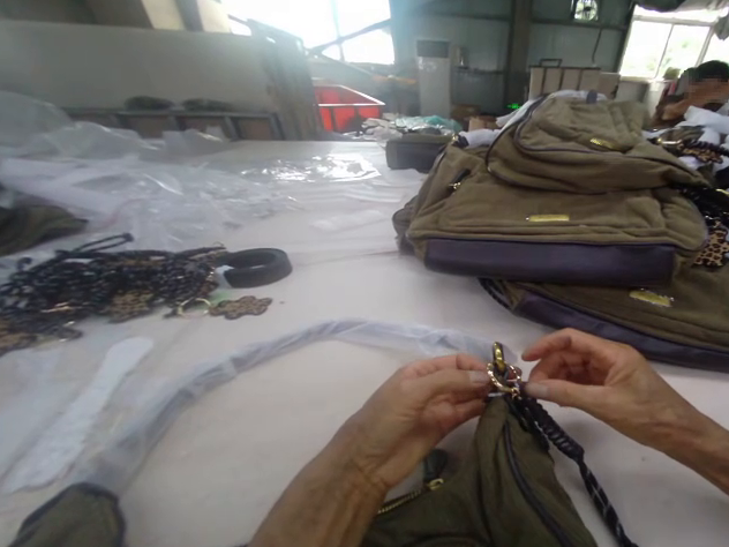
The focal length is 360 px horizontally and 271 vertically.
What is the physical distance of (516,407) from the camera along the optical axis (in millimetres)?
236

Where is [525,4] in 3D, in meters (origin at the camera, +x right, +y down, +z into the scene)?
(2.202, -5.223, 4.513)

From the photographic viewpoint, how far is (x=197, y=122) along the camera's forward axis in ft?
7.849

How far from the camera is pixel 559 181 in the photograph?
0.341m

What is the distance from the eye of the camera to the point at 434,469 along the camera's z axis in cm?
26.9

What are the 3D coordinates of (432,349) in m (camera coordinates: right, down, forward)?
(0.062, 0.094, 0.340)

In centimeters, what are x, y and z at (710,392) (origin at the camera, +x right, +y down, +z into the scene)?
(32.4, 15.8, 27.0)

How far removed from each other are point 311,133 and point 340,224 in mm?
2105

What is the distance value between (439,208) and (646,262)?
0.792 ft

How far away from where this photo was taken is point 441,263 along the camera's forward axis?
0.391 m

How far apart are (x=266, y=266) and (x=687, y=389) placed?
0.572m

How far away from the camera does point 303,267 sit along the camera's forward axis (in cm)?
62.6

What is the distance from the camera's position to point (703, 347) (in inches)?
11.00

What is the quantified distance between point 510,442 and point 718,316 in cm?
27.7

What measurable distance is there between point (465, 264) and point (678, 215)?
0.238m

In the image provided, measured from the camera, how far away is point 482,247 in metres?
0.364

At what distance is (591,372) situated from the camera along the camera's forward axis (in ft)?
0.806
